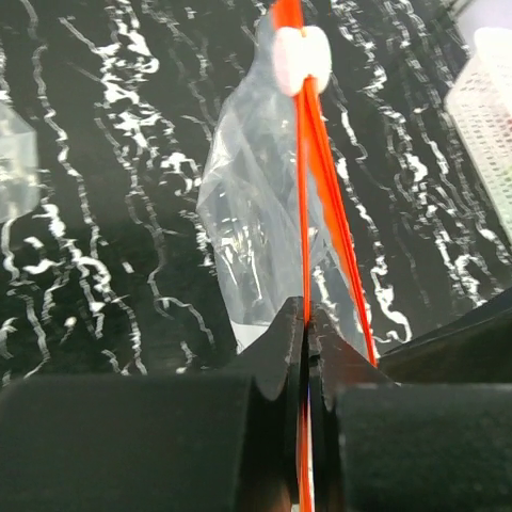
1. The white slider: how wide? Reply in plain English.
It's about 1.5 centimetres across.
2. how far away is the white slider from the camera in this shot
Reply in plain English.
I'd say 10.2 centimetres.
